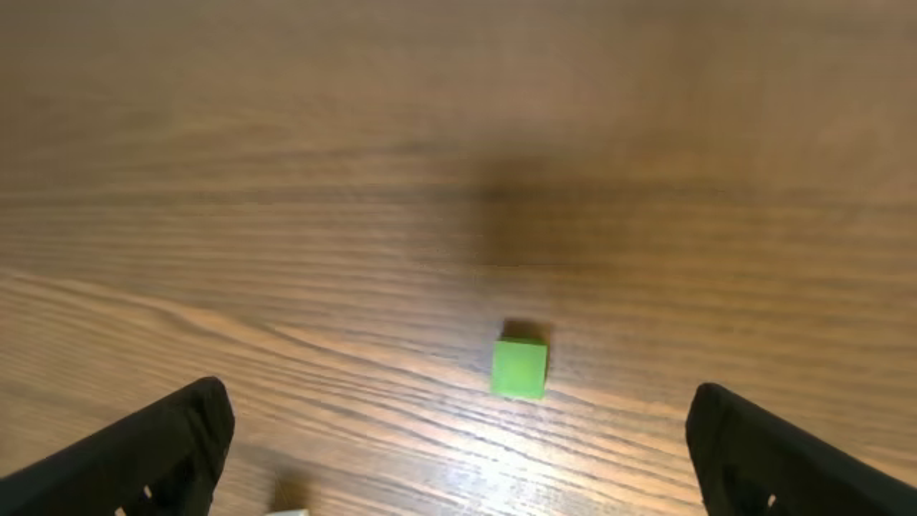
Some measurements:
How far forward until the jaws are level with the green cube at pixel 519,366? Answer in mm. Around 115 mm
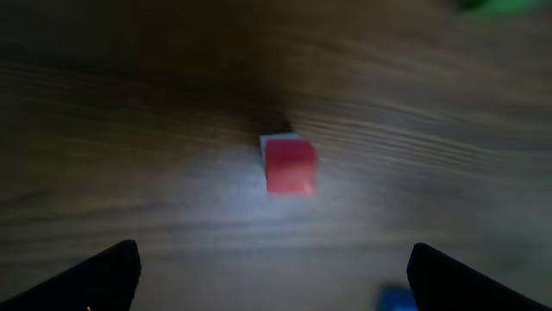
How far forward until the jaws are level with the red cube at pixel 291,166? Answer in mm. Around 63 mm
